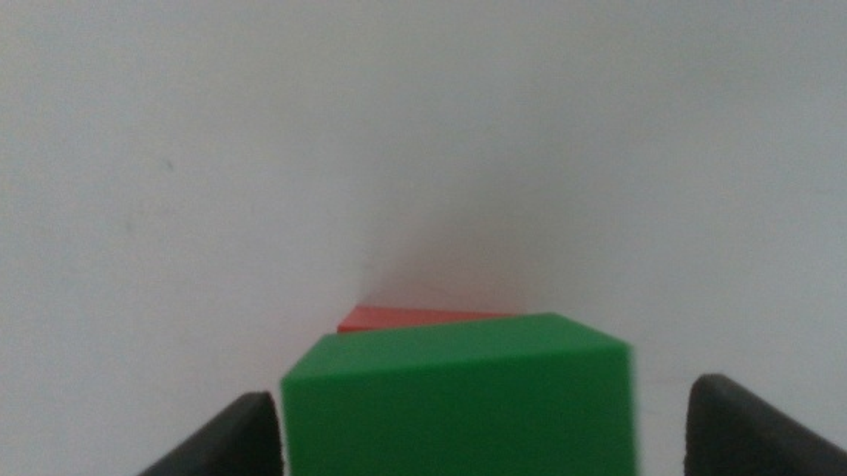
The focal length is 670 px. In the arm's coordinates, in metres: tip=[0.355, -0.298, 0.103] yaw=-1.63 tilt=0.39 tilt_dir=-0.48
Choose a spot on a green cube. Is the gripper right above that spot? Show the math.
Green cube: at (461, 430)
Where the gripper would land: (490, 440)
Gap right in the image ≈ -0.007 m
Gap up in the image ≈ 0.005 m
Image right, in the arm's axes = (cos(yaw), sin(yaw)) = (cos(-1.63), sin(-1.63)) = (-0.059, -0.998)
Image up, in the arm's axes = (-sin(yaw), cos(yaw)) = (0.998, -0.059)
Move = gap right × image right + gap up × image up = -0.007 × (-0.059, -0.998) + 0.005 × (0.998, -0.059) = (0.005, 0.007) m
Goal = tip + move = (0.355, -0.298) + (0.005, 0.007) = (0.360, -0.291) m
Length of the move = √(0.005² + 0.007²) = 0.009 m
Lined up (within 0.02 m)? 0.009 < 0.02, so yes
